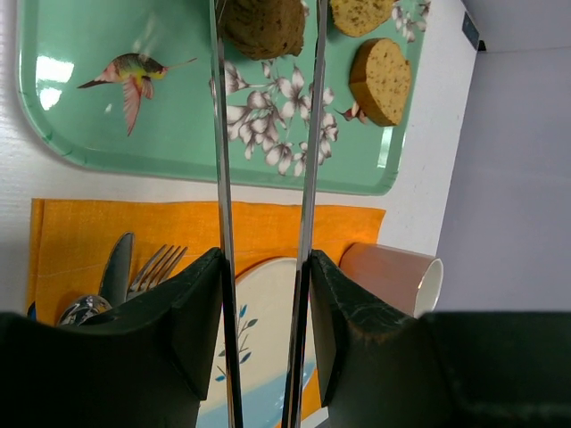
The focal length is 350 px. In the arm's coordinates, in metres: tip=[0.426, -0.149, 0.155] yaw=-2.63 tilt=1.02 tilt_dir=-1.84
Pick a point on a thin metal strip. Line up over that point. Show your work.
Thin metal strip: pixel (298, 351)
Where the gripper would land: (266, 256)
Offset right in the image ≈ -0.013 m (measured in the arm's xy plane; from this camera angle, the point appears right of the landing spot)
Offset up in the image ≈ -0.027 m
Image right, in the arm's axes = (cos(yaw), sin(yaw)) = (cos(-2.63), sin(-2.63)) = (-0.872, -0.490)
Image up, in the arm's axes = (-sin(yaw), cos(yaw)) = (0.490, -0.872)
Move = offset right × image right + offset up × image up = -0.013 × (-0.872, -0.490) + (-0.027) × (0.490, -0.872) = (-0.002, 0.030) m
Target = tip + move = (0.426, -0.149) + (-0.002, 0.030) = (0.424, -0.119) m
Length of the move = √((-0.002)² + 0.030²) = 0.030 m
Lined up before the move (within 0.02 m)? 0.030 ≥ 0.02, so no
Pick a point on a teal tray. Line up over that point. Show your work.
Teal tray: pixel (70, 39)
Where the gripper would land: (266, 256)
Offset right in the image ≈ -0.021 m
Offset up in the image ≈ 0.103 m
Image right, in the arm's axes = (cos(yaw), sin(yaw)) = (cos(-2.63), sin(-2.63)) = (-0.872, -0.490)
Image up, in the arm's axes = (-sin(yaw), cos(yaw)) = (0.490, -0.872)
Move = offset right × image right + offset up × image up = -0.021 × (-0.872, -0.490) + 0.103 × (0.490, -0.872) = (0.069, -0.080) m
Target = tip + move = (0.426, -0.149) + (0.069, -0.080) = (0.495, -0.229) m
Length of the move = √(0.069² + (-0.080)²) = 0.106 m
Lined up before the move (within 0.02 m)? 0.106 ≥ 0.02, so no
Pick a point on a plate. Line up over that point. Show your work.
Plate: pixel (264, 289)
Where the gripper would land: (266, 256)
Offset right in the image ≈ 0.130 m
Offset up in the image ≈ -0.099 m
Image right, in the arm's axes = (cos(yaw), sin(yaw)) = (cos(-2.63), sin(-2.63)) = (-0.872, -0.490)
Image up, in the arm's axes = (-sin(yaw), cos(yaw)) = (0.490, -0.872)
Move = offset right × image right + offset up × image up = 0.130 × (-0.872, -0.490) + (-0.099) × (0.490, -0.872) = (-0.162, 0.023) m
Target = tip + move = (0.426, -0.149) + (-0.162, 0.023) = (0.264, -0.126) m
Length of the move = √((-0.162)² + 0.023²) = 0.164 m
Lined up before the move (within 0.02 m)? 0.164 ≥ 0.02, so no
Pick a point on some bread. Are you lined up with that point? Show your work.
Bread: pixel (379, 78)
Where the gripper would land: (266, 256)
Offset right in the image ≈ 0.288 m
Offset up in the image ≈ 0.113 m
Image right, in the arm's axes = (cos(yaw), sin(yaw)) = (cos(-2.63), sin(-2.63)) = (-0.872, -0.490)
Image up, in the arm's axes = (-sin(yaw), cos(yaw)) = (0.490, -0.872)
Move = offset right × image right + offset up × image up = 0.288 × (-0.872, -0.490) + 0.113 × (0.490, -0.872) = (-0.196, -0.240) m
Target = tip + move = (0.426, -0.149) + (-0.196, -0.240) = (0.230, -0.389) m
Length of the move = √((-0.196)² + (-0.240)²) = 0.310 m
Lined up (within 0.02 m)? 0.310 ≥ 0.02, so no
